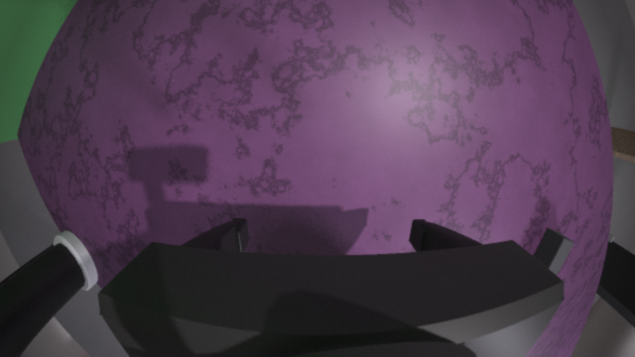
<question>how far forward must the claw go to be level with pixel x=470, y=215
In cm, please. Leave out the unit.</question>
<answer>5.5</answer>
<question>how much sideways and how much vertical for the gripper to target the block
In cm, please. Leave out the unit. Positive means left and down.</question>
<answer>(-27.9, 6.7)</answer>
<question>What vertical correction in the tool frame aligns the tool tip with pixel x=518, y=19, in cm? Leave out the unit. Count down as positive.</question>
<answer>-18.2</answer>
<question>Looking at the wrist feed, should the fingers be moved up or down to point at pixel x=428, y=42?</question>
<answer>up</answer>
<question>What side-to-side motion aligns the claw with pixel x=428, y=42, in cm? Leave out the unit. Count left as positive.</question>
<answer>-8.0</answer>
